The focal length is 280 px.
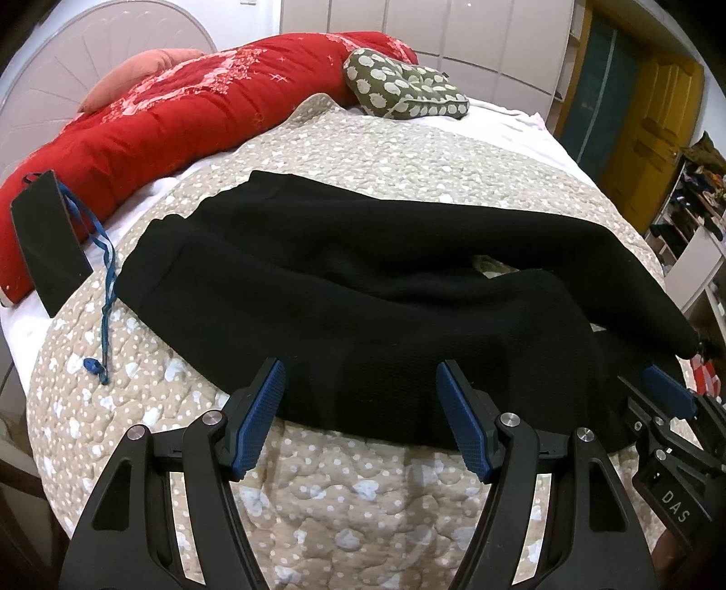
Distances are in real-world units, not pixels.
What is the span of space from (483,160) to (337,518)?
0.527 m

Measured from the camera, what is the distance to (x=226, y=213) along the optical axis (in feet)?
0.751

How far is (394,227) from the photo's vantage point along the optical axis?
0.194 m

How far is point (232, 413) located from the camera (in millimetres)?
78

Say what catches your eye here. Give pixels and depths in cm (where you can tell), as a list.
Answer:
- patterned cushion (404, 86): 50.0 cm
- dark flat case (48, 241)
- blue cord (110, 296)
- red comforter (182, 109): 27.5 cm
- beige quilted bedspread (345, 499): 11.7 cm

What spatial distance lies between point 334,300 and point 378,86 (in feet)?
1.884

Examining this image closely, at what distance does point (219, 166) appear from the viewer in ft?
1.058

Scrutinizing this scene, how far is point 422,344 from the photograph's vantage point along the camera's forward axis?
0.501ft

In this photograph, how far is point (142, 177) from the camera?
268 millimetres

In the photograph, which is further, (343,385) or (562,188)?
(562,188)

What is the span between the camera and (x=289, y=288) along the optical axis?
16.5 cm

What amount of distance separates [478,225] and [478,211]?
1.4cm

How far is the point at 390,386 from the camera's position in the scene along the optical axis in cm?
14.2

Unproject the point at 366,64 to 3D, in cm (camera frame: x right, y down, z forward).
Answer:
(1.7, -53.6, 47.7)

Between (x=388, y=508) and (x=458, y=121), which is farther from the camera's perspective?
(x=458, y=121)

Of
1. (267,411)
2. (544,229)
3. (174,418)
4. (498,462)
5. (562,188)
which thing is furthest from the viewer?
(562,188)

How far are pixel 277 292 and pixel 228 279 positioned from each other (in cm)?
3.6

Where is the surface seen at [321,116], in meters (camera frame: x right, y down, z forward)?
(-0.079, -0.386, 0.501)
